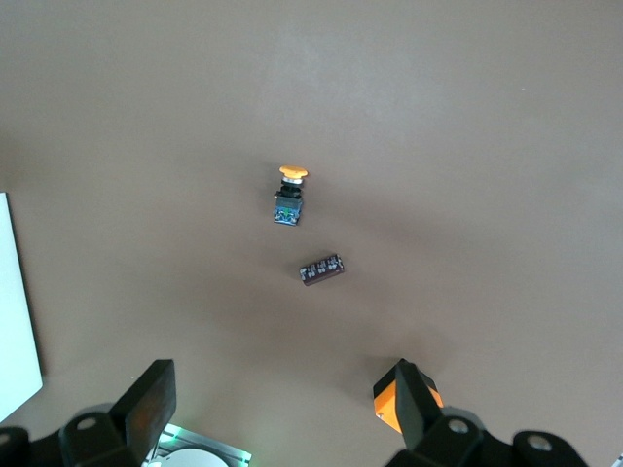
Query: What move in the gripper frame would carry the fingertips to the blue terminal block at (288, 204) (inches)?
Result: Move 0.8 in left, 2.3 in up and 14.8 in forward.
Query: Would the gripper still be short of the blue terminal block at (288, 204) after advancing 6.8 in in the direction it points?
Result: Yep.
